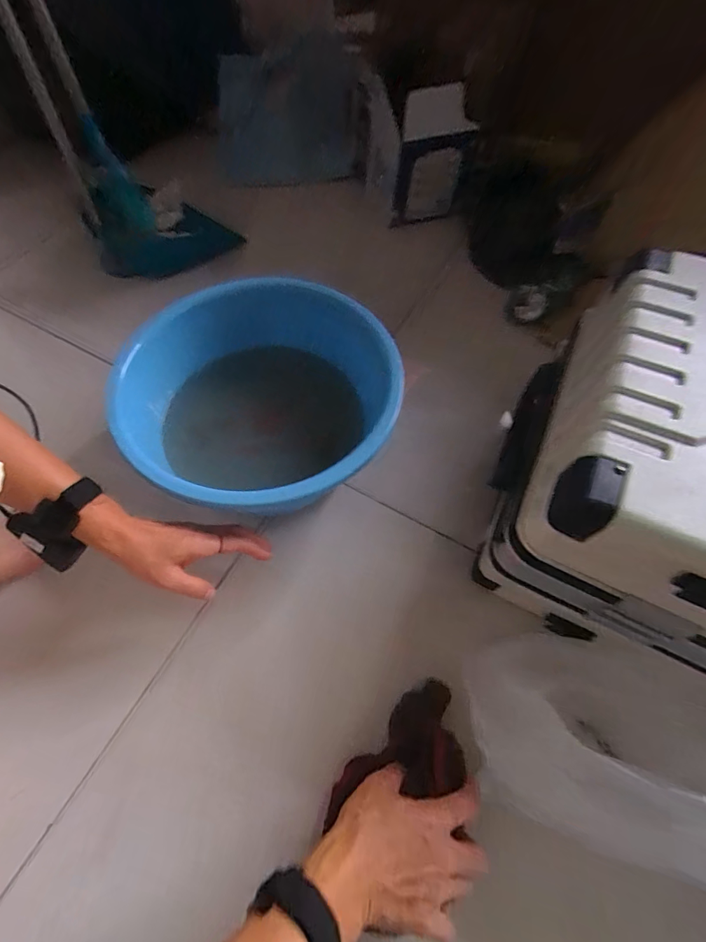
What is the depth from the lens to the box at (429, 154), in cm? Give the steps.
Edge pixels: (443, 84), (429, 220)
True size parallel to the image plane ~ 25.8 cm
Size in the image = sqrt((443 - 429)**2 + (220 - 84)**2) = 137 px
Focal length ~ 410 px
Depth = focal length * true size / size in the image = 410 * 25.8 / 137 = 77.2 cm
